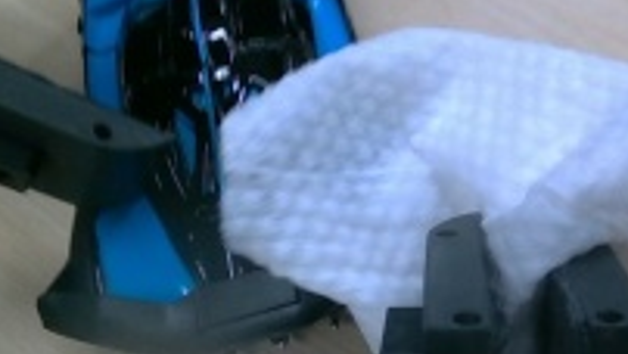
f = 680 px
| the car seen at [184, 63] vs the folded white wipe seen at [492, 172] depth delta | 2.5 in |
